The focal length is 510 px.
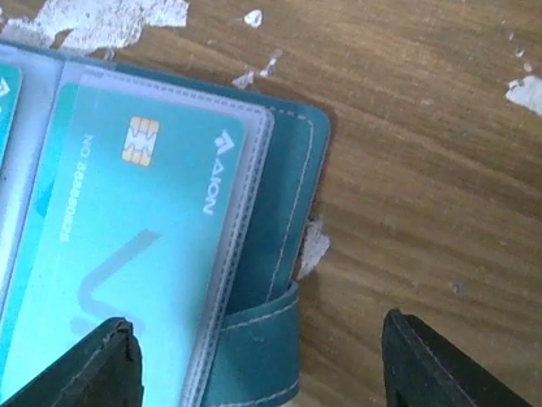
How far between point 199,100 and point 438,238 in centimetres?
6.2

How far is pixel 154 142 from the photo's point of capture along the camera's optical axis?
11.7cm

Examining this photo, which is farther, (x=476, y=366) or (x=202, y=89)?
(x=202, y=89)

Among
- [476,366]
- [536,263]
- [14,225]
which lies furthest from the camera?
[14,225]

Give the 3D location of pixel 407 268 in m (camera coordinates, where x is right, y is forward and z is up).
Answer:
(0.031, 0.116, -0.015)

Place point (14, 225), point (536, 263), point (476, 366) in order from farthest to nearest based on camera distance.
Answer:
1. point (14, 225)
2. point (536, 263)
3. point (476, 366)

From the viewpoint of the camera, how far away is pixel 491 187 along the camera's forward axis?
112 millimetres

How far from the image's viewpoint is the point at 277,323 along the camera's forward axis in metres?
0.11

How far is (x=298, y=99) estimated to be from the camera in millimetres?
123

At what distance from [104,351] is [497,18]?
104 millimetres

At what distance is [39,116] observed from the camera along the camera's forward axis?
0.13m

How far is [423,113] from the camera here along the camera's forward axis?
0.378 feet

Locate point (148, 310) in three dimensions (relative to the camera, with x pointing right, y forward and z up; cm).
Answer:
(-2.8, 11.6, -2.4)

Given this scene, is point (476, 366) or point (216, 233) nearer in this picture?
point (476, 366)

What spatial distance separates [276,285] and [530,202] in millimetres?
59

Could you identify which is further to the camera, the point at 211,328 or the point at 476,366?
the point at 211,328

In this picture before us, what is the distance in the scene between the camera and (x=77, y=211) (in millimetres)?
123

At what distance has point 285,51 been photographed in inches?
4.85

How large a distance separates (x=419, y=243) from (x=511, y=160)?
27 millimetres

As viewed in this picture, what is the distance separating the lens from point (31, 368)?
127mm

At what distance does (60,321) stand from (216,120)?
0.06 metres

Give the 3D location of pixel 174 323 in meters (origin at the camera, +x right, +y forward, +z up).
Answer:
(-0.021, 0.114, -0.026)

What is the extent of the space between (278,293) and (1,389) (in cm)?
7.6
